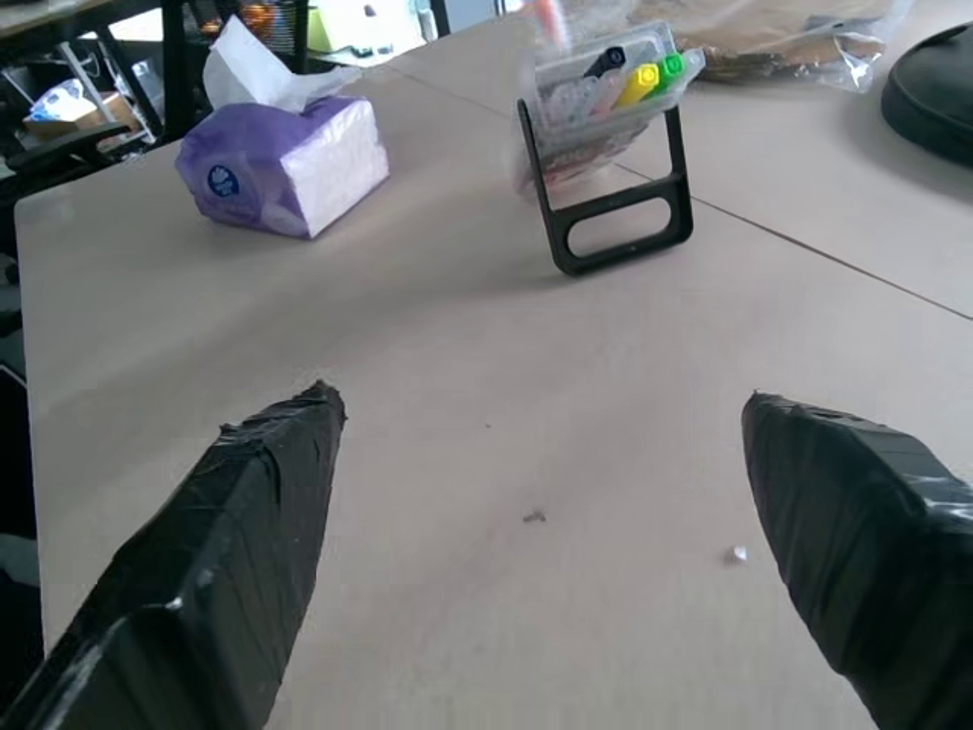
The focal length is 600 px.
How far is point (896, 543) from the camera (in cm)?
6.2
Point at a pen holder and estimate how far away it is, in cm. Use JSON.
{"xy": [671, 189], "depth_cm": 28.5}
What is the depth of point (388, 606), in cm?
19.6
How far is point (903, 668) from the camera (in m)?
0.063
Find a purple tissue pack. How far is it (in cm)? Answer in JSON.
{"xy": [265, 168], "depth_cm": 36.3}
